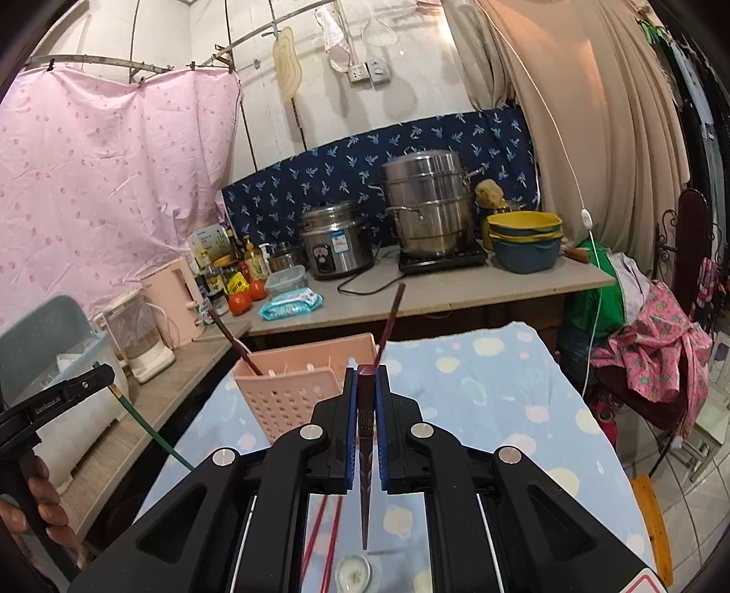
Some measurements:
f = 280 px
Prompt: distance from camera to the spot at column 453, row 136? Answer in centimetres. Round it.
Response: It's 97 centimetres away.

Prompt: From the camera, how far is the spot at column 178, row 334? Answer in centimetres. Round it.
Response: I'd say 71 centimetres.

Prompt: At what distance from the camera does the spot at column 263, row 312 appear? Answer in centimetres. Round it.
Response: Looks like 81 centimetres.

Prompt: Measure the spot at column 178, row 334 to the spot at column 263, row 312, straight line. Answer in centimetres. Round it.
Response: Looks like 28 centimetres.

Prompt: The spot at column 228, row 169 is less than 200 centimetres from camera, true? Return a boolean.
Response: True

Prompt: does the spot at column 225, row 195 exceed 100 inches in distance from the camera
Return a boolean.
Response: False

